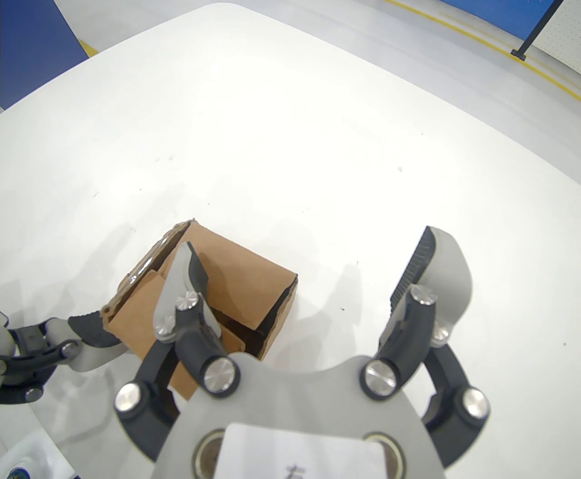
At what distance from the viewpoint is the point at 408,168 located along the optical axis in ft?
0.899

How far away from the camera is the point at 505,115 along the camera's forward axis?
4.609ft

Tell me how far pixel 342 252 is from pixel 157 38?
0.490 m

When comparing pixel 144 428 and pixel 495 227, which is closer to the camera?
pixel 144 428

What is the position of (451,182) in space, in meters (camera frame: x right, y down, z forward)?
(0.193, -0.057, 0.270)

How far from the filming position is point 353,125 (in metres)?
0.299

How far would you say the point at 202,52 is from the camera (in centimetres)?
35.1

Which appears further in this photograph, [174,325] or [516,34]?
[516,34]

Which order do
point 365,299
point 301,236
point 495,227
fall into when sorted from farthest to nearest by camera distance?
point 495,227 → point 301,236 → point 365,299

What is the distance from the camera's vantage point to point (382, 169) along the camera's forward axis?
0.885ft

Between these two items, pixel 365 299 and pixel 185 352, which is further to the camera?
pixel 365 299

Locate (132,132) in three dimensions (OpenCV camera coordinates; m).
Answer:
(-0.207, -0.121, 0.265)

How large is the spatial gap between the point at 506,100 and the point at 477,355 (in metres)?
2.127

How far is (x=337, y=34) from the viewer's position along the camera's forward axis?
5.593 ft

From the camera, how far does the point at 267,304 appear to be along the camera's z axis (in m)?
0.121

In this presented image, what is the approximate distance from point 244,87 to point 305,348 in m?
0.347

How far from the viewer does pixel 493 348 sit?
19.0 cm

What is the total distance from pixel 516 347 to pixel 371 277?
0.486 feet

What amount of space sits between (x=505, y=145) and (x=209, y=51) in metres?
0.487

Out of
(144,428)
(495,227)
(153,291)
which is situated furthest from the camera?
(495,227)

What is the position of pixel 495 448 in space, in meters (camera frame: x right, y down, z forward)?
(0.161, 0.179, 0.155)

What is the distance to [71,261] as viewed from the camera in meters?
0.192

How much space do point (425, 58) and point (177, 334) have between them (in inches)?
90.93
